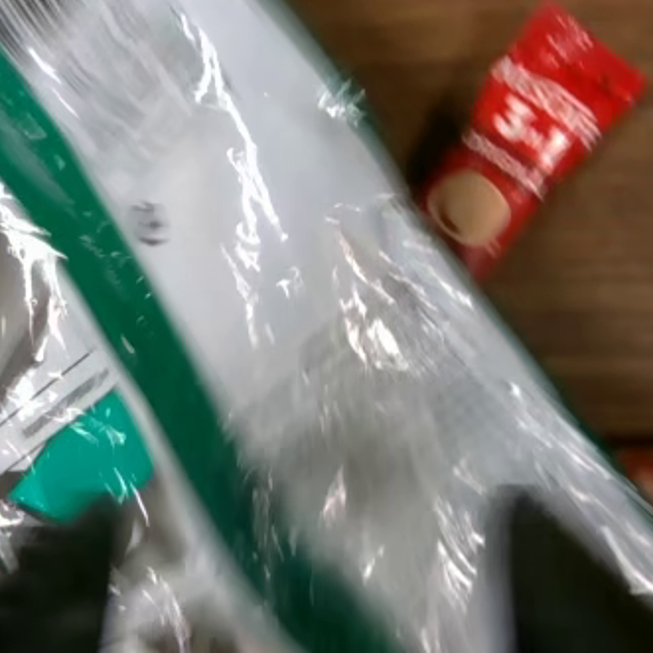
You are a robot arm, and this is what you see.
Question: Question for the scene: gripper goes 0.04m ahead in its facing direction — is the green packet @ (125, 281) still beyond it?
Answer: yes

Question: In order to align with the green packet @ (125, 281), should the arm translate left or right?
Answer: From what I can see, left.

